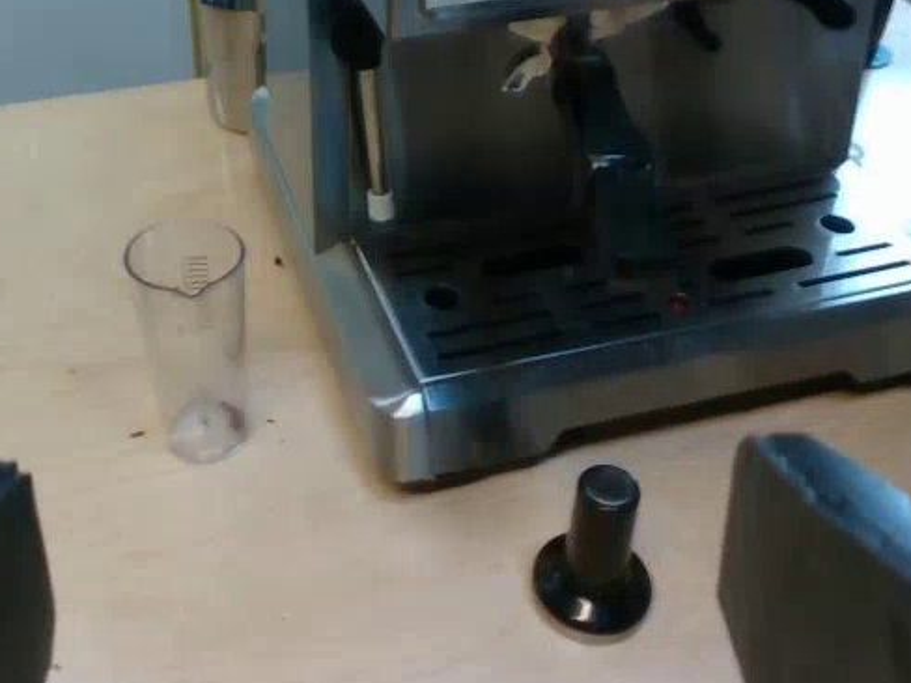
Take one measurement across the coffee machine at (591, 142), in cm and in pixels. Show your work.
True size ≈ 34.2 cm
Edges: (252, 142), (850, 142)
Size in pixels = 850 - 252 = 598 px
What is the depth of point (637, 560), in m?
0.481
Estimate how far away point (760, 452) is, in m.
0.110
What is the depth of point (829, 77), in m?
0.610
